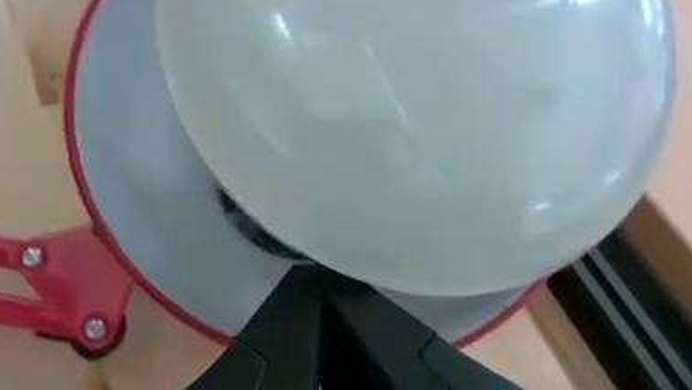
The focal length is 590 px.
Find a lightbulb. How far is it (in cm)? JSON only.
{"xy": [417, 46], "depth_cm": 9.7}
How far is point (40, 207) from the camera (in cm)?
24.9
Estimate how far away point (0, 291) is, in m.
0.224
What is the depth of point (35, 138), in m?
0.269
